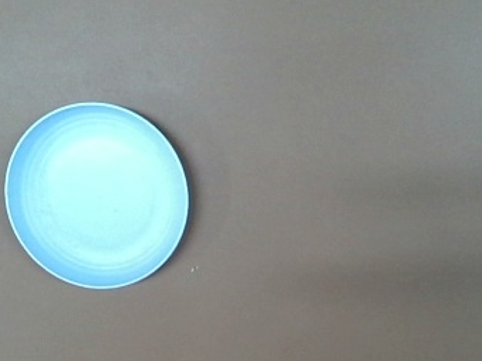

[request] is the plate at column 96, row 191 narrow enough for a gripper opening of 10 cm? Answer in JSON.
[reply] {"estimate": false}
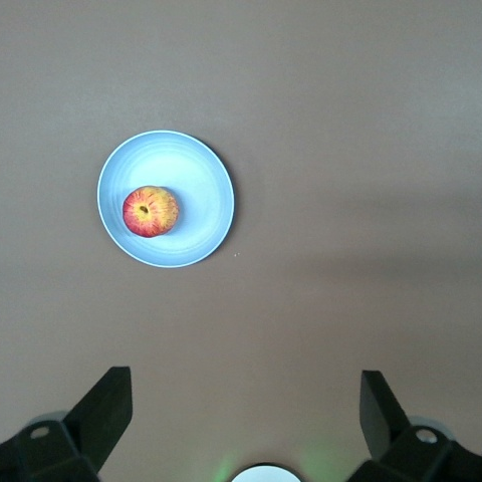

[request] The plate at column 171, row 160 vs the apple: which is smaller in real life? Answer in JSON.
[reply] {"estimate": "apple"}
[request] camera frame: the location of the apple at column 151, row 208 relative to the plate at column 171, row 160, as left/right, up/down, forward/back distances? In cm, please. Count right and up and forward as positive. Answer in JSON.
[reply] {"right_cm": -1.6, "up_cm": -7.4, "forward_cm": -4.3}
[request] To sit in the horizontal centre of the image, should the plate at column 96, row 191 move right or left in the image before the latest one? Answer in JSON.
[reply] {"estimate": "right"}
